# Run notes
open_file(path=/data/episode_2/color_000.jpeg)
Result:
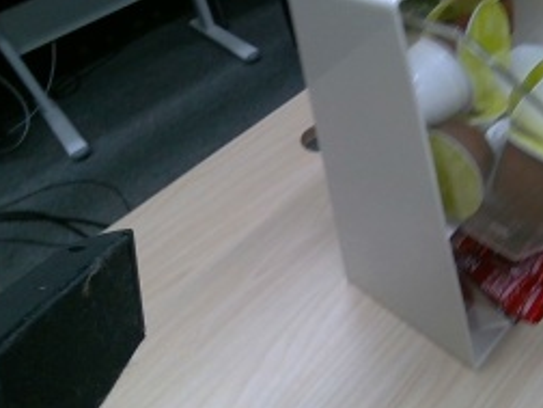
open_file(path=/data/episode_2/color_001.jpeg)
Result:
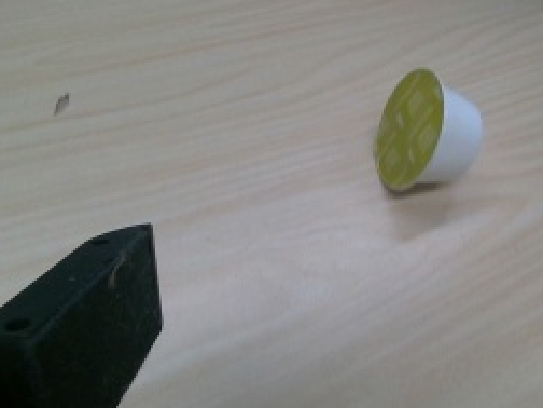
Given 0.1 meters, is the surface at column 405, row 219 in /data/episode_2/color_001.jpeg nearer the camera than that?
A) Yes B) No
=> B
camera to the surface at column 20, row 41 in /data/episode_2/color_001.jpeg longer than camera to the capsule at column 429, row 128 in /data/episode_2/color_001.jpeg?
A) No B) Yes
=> B
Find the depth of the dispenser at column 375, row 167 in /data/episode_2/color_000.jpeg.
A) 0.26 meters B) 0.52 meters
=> A
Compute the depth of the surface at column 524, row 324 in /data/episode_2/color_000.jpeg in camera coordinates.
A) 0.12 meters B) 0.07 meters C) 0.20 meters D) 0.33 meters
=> D
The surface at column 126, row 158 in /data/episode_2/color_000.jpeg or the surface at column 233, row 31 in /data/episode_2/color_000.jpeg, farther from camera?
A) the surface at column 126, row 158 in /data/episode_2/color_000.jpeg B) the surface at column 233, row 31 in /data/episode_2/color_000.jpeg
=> B
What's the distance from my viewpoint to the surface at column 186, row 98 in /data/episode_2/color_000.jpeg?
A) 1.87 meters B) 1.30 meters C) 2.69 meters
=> A
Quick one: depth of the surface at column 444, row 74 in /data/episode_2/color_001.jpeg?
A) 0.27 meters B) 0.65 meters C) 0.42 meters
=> A
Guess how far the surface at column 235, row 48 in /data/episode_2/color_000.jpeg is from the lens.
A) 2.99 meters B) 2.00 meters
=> B
